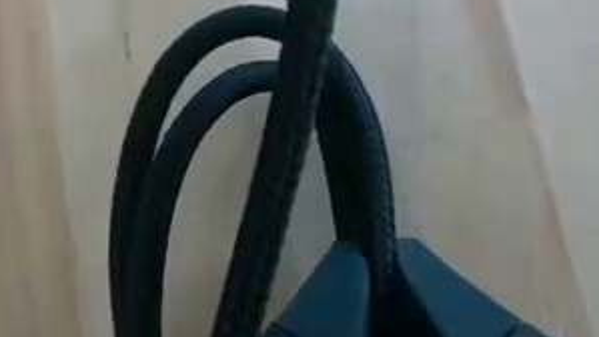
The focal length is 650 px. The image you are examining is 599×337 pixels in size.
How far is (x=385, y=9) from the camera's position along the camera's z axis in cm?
10.8

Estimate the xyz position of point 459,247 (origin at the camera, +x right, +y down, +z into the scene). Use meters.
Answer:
(0.025, 0.012, 0.099)

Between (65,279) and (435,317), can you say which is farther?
(65,279)

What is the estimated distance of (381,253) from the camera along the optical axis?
9.5 cm

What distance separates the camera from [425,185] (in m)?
0.10

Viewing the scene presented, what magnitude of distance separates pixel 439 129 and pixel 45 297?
0.242ft

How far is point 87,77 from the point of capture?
0.12m

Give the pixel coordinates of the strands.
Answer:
[293, 71]

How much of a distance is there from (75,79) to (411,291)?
73 mm

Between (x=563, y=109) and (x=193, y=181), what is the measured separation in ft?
0.21

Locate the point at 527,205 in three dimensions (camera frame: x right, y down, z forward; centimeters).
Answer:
(3.5, 0.6, 9.8)

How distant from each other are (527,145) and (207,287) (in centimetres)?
5.9

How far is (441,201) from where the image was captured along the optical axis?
101 millimetres

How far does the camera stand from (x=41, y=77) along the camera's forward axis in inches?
4.84

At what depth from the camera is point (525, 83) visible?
0.10m

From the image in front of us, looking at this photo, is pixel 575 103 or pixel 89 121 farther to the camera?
pixel 89 121

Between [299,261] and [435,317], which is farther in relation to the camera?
[299,261]

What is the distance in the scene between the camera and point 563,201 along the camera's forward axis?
0.10 meters
